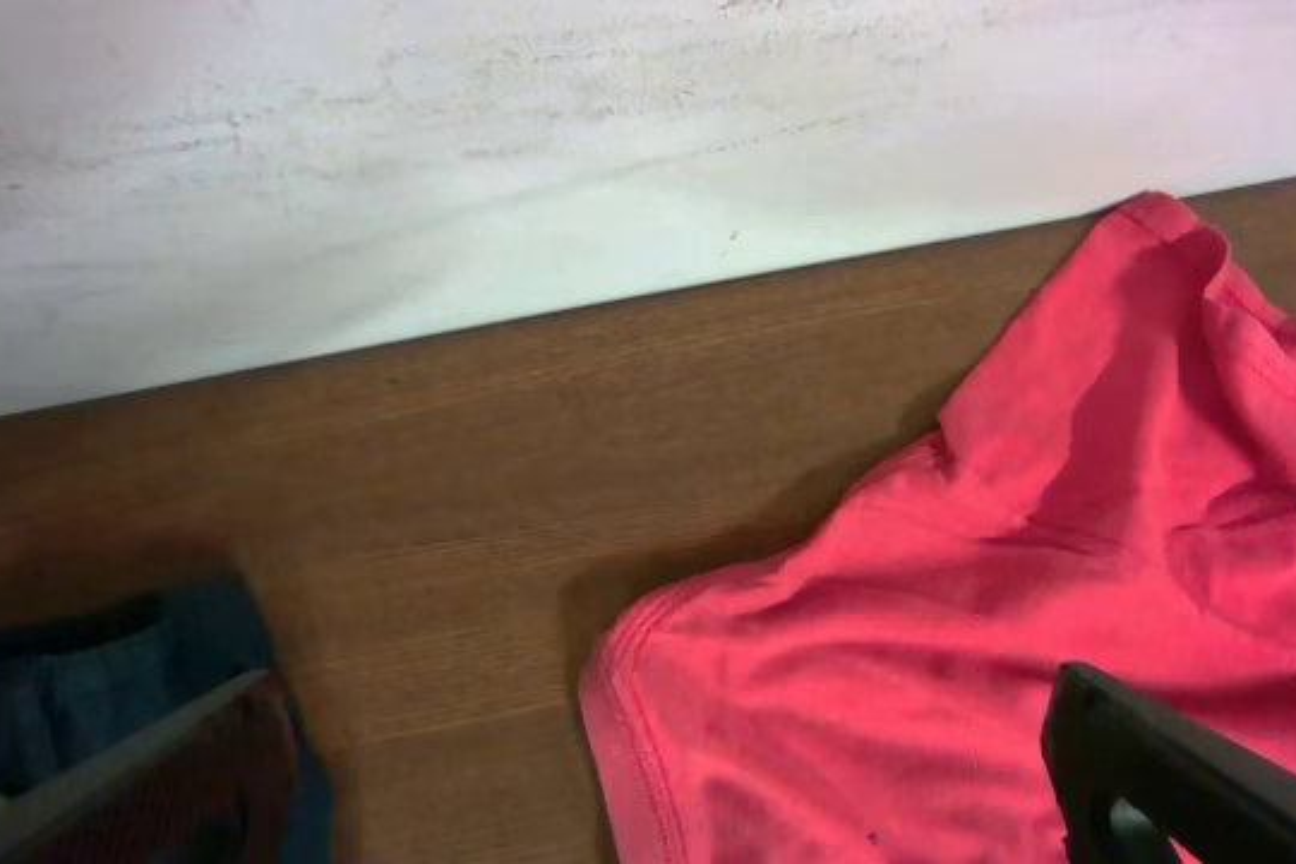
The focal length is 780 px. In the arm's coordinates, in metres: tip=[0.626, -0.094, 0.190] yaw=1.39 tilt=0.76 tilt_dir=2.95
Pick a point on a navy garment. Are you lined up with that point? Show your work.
Navy garment: at (30, 694)
Where the gripper would land, going straight down: (665, 687)
Gap right in the image ≈ -0.184 m
Gap up in the image ≈ -0.003 m
Image right, in the arm's axes = (cos(yaw), sin(yaw)) = (cos(1.39), sin(1.39)) = (0.180, 0.984)
Image up, in the arm's axes = (-sin(yaw), cos(yaw)) = (-0.984, 0.180)
Move = gap right × image right + gap up × image up = -0.184 × (0.180, 0.984) + (-0.003) × (-0.984, 0.180) = (-0.030, -0.182) m
New position = tip + move = (0.626, -0.094) + (-0.030, -0.182) = (0.596, -0.276) m
Length of the move = √((-0.030)² + (-0.182)²) = 0.184 m
Lined up (within 0.02 m)? 0.184 ≥ 0.02, so no
